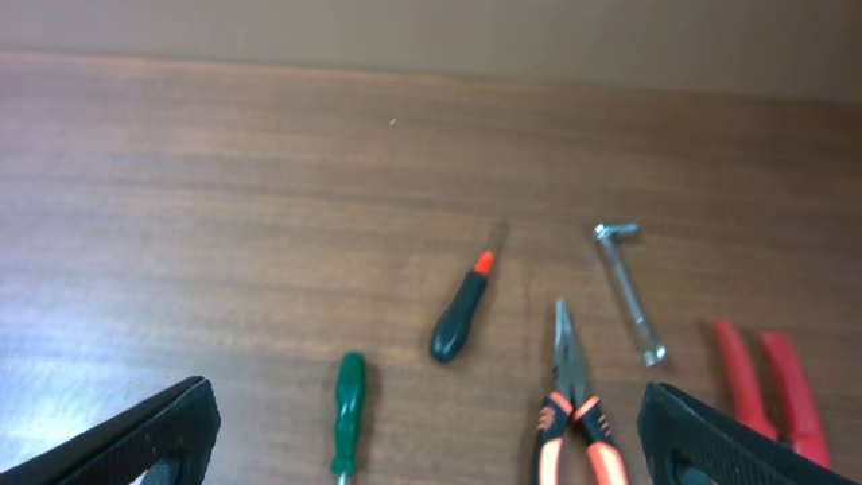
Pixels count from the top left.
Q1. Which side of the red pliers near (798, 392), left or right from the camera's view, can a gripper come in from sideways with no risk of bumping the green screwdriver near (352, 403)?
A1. Right

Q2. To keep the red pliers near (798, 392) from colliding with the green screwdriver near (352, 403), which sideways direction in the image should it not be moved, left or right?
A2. Left

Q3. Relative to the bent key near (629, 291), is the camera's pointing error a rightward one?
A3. No

